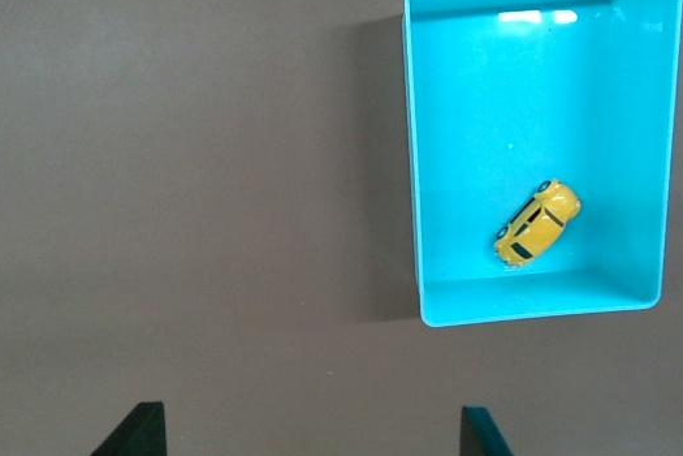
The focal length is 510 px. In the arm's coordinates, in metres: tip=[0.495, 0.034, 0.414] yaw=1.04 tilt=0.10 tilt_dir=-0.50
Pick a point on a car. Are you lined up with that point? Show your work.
Car: at (539, 223)
Going straight down, the gripper lands at: (335, 207)
Gap right in the image ~ 0.218 m
Gap up in the image ~ -0.014 m
Image right, in the arm's axes = (cos(yaw), sin(yaw)) = (cos(1.04), sin(1.04)) = (0.506, 0.862)
Image up, in the arm's axes = (-sin(yaw), cos(yaw)) = (-0.862, 0.506)
Move = gap right * image right + gap up * image up = 0.218 * (0.506, 0.862) + (-0.014) * (-0.862, 0.506) = (0.122, 0.181) m
Goal = tip + move = (0.495, 0.034) + (0.122, 0.181) = (0.617, 0.215) m
Distance to move = sqrt(0.122**2 + 0.181**2) = 0.218 m
Lined up (within 0.02 m)? 0.218 >= 0.02, so no
